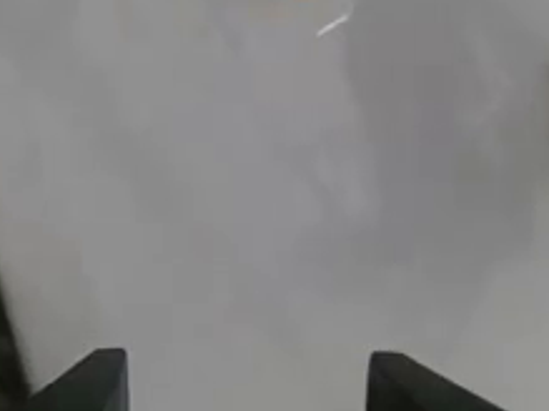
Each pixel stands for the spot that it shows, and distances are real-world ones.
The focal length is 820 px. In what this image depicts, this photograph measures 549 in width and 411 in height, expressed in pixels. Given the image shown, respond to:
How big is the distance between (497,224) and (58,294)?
0.175m

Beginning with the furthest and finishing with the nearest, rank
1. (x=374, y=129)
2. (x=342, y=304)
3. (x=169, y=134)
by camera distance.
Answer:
(x=169, y=134) > (x=374, y=129) > (x=342, y=304)

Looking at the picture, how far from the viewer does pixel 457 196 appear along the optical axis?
11.71 inches

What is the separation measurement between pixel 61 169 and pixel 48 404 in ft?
0.968

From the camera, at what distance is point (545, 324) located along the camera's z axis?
0.269 meters

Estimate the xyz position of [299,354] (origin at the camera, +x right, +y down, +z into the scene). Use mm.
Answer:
(8, 53, 290)

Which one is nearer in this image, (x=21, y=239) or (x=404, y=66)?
(x=404, y=66)

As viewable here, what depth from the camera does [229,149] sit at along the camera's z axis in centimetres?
33.9

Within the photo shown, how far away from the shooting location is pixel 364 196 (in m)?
0.309

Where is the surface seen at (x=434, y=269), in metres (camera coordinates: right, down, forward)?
(0.054, 0.022, 0.288)

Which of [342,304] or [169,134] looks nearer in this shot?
[342,304]

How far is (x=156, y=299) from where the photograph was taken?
31.9 cm

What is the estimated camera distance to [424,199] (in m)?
0.301

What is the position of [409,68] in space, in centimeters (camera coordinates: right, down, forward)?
(5.1, -5.3, 32.7)

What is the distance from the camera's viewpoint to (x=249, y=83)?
0.350 m

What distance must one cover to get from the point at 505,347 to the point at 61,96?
0.231 meters

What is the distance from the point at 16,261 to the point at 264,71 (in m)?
0.136

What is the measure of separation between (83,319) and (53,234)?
46 mm

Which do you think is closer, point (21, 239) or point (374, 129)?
point (374, 129)

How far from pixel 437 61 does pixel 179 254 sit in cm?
12.4

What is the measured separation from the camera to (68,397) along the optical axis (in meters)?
0.084

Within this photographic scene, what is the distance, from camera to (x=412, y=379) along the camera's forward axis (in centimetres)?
9.7

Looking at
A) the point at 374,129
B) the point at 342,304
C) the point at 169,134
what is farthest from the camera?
the point at 169,134
